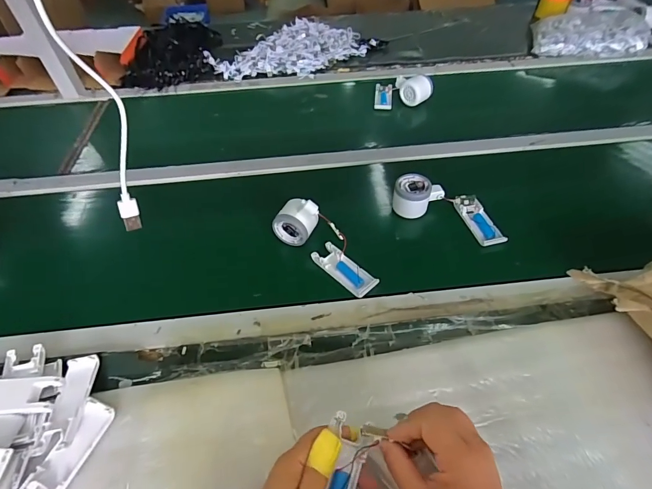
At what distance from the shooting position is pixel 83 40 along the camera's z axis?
3.118ft

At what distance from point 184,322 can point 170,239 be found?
1.265 feet

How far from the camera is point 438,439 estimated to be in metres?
0.274

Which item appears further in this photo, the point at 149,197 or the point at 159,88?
the point at 159,88

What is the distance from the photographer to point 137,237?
78.6 centimetres

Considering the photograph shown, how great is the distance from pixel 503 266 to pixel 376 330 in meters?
0.235

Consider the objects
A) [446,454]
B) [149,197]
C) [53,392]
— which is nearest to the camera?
[446,454]

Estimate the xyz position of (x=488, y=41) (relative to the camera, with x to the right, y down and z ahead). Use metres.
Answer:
(0.476, -0.595, 1.075)

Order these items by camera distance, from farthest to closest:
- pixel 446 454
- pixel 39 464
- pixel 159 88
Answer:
pixel 159 88
pixel 39 464
pixel 446 454

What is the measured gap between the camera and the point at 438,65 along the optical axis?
975mm

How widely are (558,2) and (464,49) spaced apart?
0.346 meters

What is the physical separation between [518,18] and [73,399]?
1474mm

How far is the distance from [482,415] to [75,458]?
1.427 feet

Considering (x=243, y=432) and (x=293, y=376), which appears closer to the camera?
(x=243, y=432)

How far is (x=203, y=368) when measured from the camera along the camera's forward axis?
1.476 ft

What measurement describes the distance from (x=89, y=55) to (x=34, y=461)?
3.075 ft

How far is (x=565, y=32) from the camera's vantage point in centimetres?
95.5

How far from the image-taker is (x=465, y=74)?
97.0 cm

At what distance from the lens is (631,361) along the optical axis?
0.432 meters

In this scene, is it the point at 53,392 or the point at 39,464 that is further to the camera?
the point at 53,392

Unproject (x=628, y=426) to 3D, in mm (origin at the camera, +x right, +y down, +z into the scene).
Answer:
(328, 198, 397)

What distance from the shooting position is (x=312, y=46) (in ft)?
3.228

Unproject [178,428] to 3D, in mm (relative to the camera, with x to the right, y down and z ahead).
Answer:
(-160, 200, 398)
